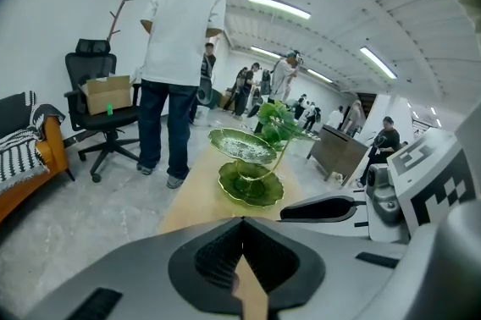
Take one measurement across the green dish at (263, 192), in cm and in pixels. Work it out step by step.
Real span: about 24.0 cm
Edge pixels: (219, 176), (284, 192)
Span in pixels = sqrt((284 - 219)^2 + (192 - 176)^2) = 67 px
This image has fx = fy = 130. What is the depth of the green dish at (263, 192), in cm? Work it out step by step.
Depth = focal length * real span / span in pixels = 130 * 24.0 / 67 = 46.6 cm
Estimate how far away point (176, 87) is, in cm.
61.7
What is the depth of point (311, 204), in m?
0.15
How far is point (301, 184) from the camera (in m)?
1.54
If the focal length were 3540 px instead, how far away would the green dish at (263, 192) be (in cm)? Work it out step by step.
Depth = focal length * real span / span in pixels = 3540 * 24.0 / 67 = 1268.1 cm
